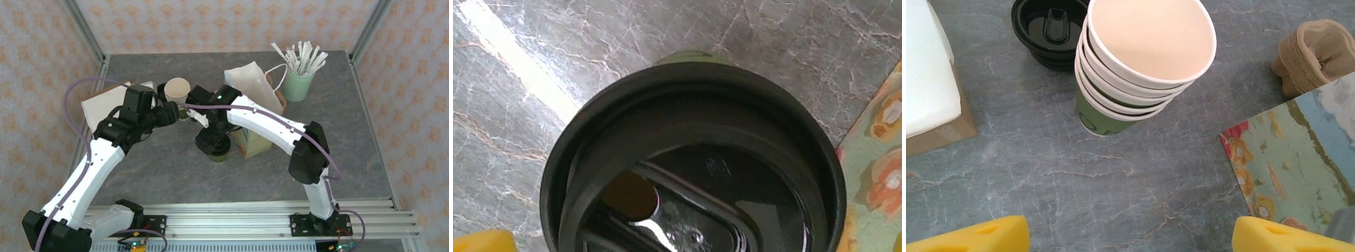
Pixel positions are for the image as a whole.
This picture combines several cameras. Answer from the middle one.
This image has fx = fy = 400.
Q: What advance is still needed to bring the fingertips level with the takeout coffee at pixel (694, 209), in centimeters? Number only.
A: 1.2
